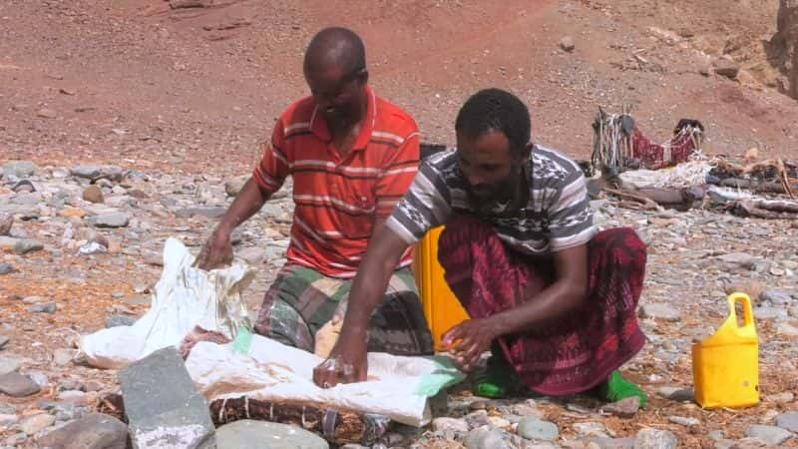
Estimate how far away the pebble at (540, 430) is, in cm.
319.9
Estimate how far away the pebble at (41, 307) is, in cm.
443.4
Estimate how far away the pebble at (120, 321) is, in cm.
425.6
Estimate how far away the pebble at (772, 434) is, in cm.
316.8
